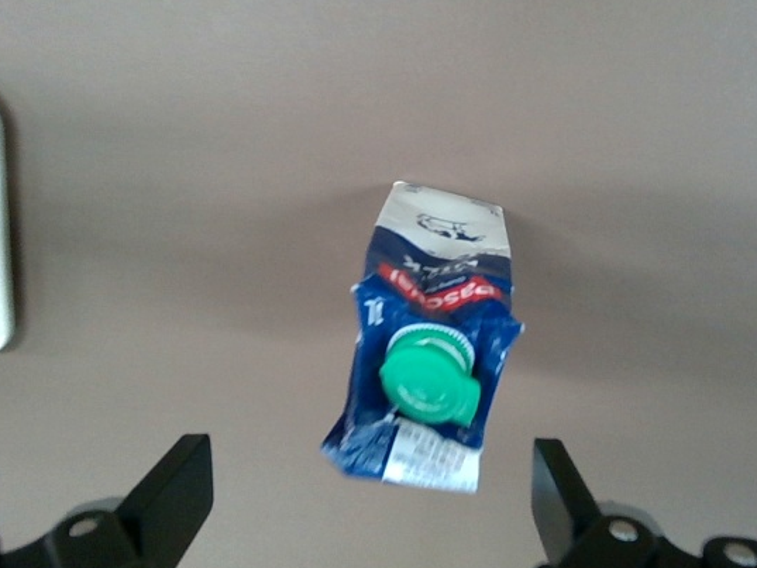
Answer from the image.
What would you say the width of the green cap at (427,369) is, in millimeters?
32 mm or so.
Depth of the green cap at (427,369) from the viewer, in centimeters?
Its depth is about 18.8 cm.
